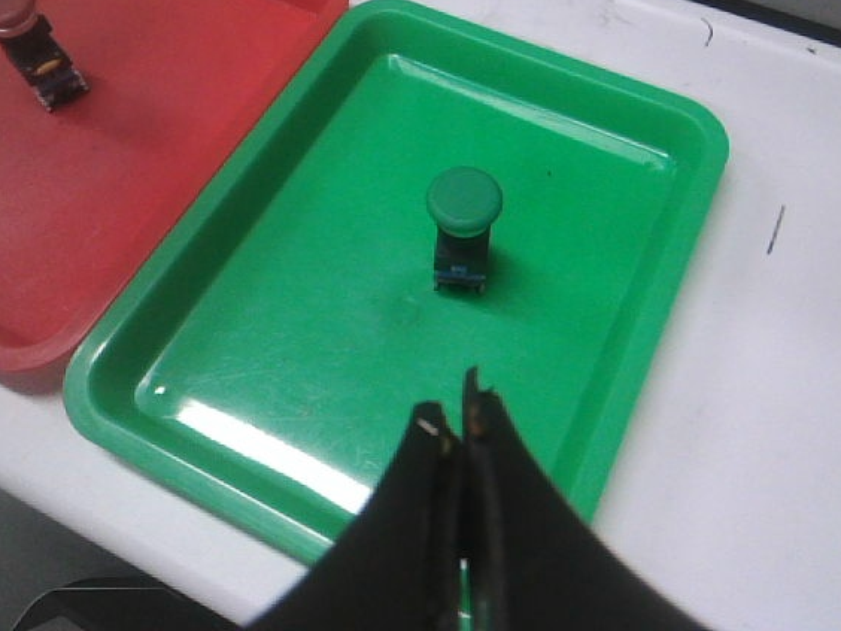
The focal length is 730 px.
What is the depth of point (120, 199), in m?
0.443
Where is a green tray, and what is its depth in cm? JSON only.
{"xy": [257, 370], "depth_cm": 39.1}
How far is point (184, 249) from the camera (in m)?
0.396
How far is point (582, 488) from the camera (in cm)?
33.7
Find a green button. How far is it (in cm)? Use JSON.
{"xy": [465, 197], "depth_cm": 35.9}
